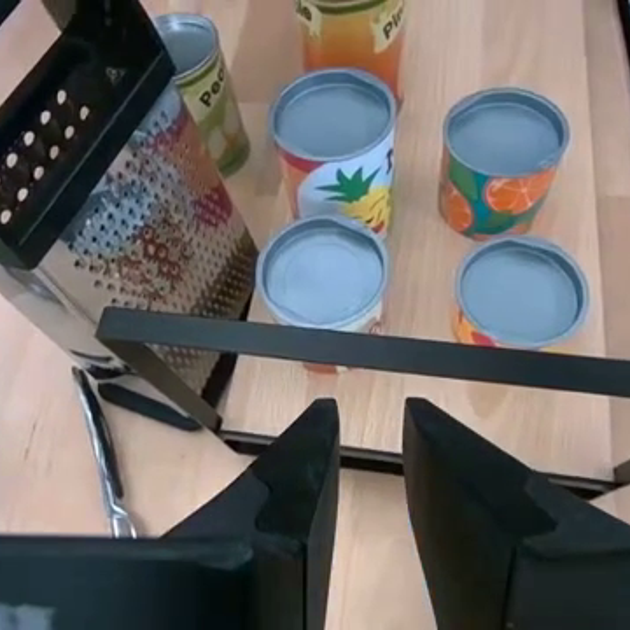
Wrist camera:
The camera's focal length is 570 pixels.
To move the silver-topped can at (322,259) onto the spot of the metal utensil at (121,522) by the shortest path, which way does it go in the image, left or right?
left

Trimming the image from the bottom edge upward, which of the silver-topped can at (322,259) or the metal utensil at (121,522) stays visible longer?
the silver-topped can

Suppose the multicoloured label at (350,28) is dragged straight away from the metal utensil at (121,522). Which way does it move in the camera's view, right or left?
right

